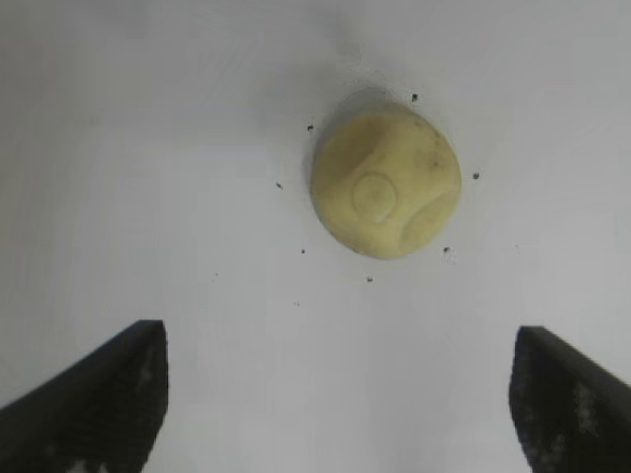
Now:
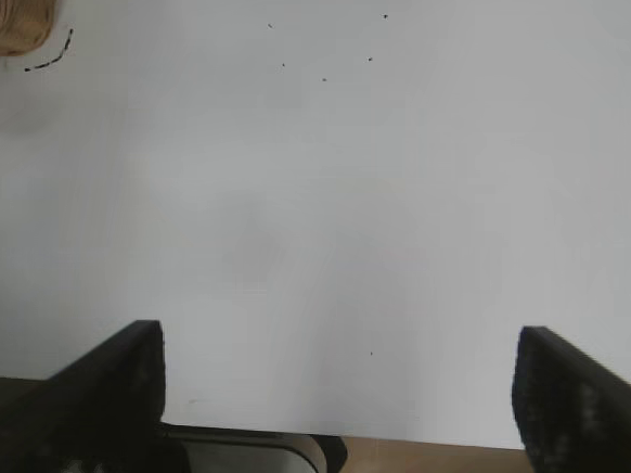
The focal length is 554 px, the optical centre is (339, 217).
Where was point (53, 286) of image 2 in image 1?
out of view
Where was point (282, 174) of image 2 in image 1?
[301, 426]
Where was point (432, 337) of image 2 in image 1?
out of view
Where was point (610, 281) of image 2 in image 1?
out of view
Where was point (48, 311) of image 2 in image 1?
out of view
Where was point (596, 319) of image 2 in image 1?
out of view
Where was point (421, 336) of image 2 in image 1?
out of view
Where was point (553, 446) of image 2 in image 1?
on the gripper
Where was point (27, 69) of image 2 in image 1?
out of view
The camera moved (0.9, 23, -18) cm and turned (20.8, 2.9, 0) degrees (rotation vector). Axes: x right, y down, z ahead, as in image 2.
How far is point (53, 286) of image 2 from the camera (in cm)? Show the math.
Same point in image 1: out of view, so can't triangulate
Depth by eye ~ 39.3 cm
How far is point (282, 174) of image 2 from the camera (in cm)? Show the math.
Same point in image 1: (301, 426)
Lens distortion: small
Corrected for the turn = (301, 426) rotated by (-20.8, -2.9, 0) degrees = (259, 709)
Parallax in y = 709 - 174 = 535 px
Pixels from centre = 709 - 217 = 492 px
Depth = (focal length * move down - pixels from centre * move ahead) / parallax = (554 * 23 - 492 * (-18)) / 535 = (12742 - (-8856)) / 535 = 21598 / 535 = 40.4 cm
